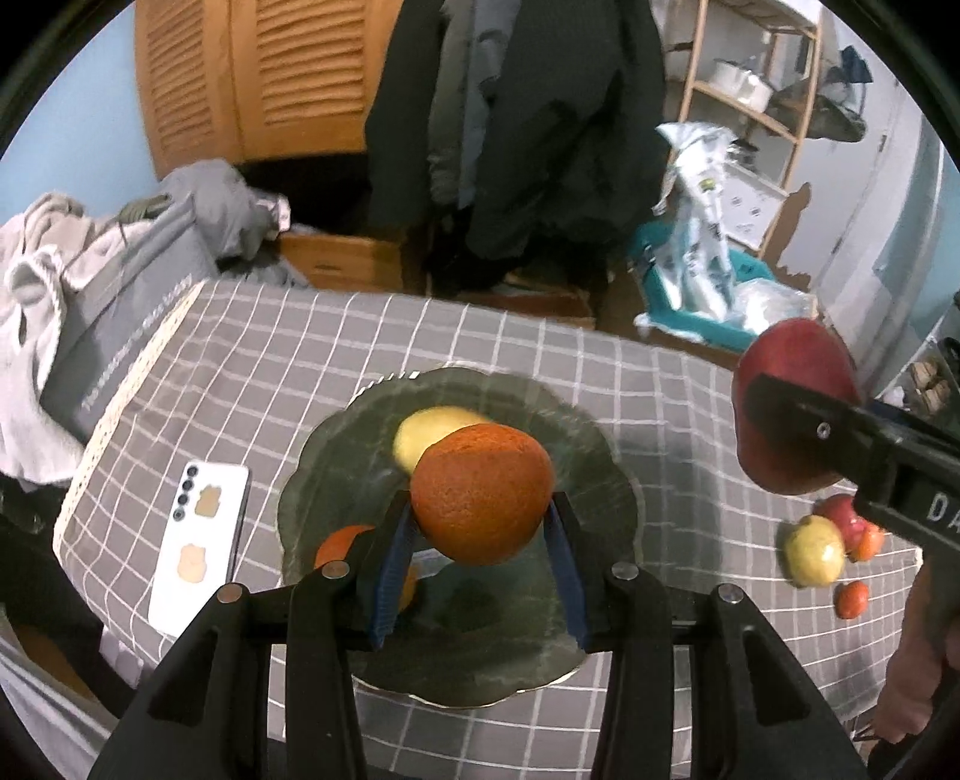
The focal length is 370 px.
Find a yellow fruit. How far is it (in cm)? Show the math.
Pixel: (429, 429)
Edge pixels: (393, 457), (464, 408)
Apparent span = √((464 − 393)² + (457 − 408)²) = 86 px
Physical span ≈ 6.3 cm
Depth = focal length × physical span ÷ apparent span = 370 × 6.3 ÷ 86 = 27.1 cm
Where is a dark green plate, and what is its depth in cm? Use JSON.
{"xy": [600, 455], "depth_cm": 26.2}
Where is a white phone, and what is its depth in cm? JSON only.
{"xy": [200, 528], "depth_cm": 22.6}
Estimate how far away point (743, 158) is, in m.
0.55
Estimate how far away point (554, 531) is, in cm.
9.6
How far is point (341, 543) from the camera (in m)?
0.20
